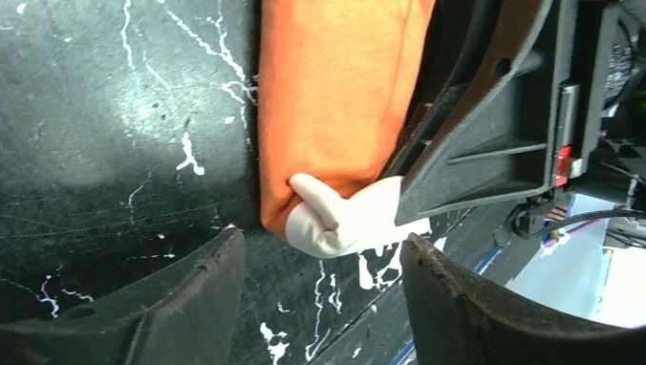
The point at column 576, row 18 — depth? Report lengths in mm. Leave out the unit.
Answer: 176
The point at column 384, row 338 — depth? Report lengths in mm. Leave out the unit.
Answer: 269
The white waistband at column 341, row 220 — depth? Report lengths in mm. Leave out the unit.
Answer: 157
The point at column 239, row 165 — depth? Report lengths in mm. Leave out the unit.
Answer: 158
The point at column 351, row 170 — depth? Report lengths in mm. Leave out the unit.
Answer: 180
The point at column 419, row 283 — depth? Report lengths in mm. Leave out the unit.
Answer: 114
